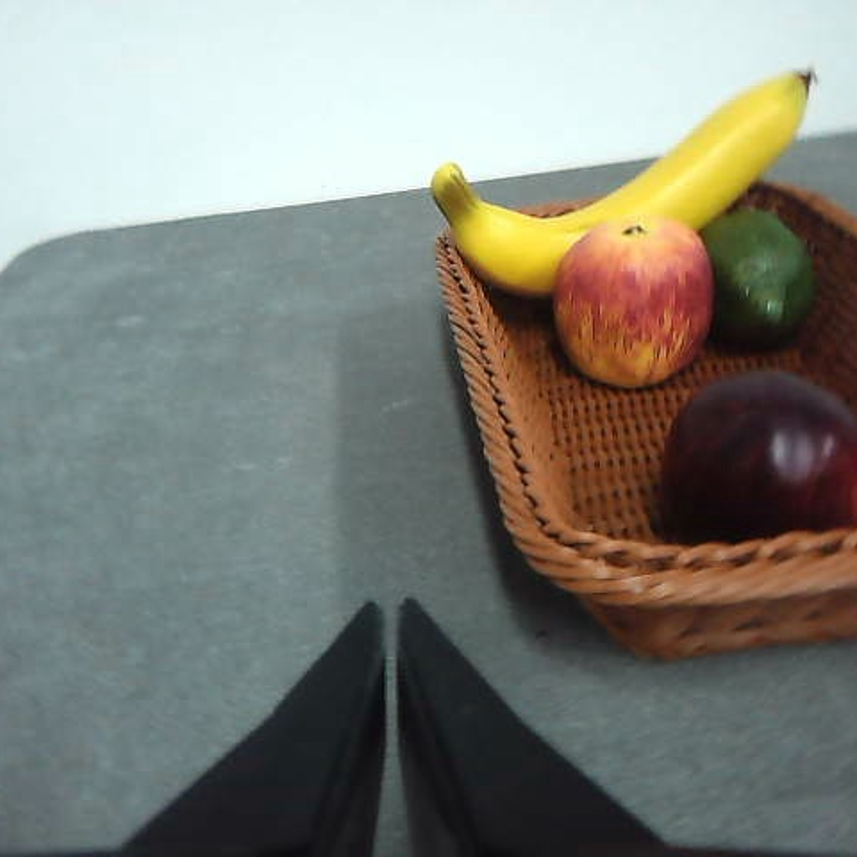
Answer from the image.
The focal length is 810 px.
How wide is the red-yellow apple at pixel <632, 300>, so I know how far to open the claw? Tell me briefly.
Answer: Best guess: 6.7 cm.
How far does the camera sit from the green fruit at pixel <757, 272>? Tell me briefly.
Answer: Roughly 36.4 cm from the viewpoint.
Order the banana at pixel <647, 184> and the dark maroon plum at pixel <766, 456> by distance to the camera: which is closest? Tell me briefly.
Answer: The dark maroon plum.
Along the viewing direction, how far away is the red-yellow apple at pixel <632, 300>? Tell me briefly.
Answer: I'd estimate 34.1 cm.
